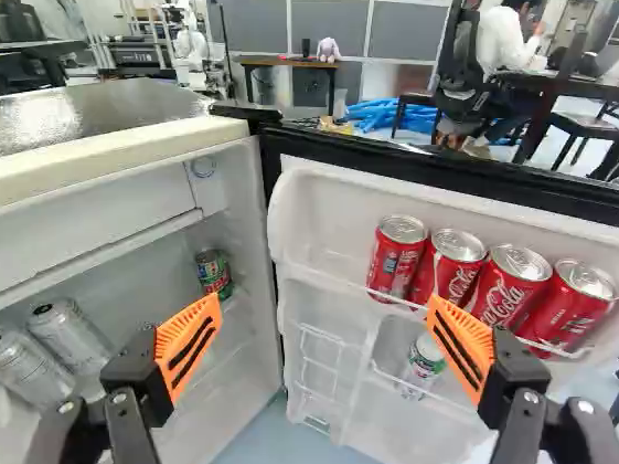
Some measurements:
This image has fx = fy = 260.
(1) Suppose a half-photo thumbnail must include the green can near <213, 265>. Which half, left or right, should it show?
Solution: left
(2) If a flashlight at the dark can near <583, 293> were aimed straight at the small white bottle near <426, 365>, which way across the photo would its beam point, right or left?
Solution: left
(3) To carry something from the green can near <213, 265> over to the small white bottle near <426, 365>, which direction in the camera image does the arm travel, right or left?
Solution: right
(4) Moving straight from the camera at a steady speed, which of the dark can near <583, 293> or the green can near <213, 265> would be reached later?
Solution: the green can
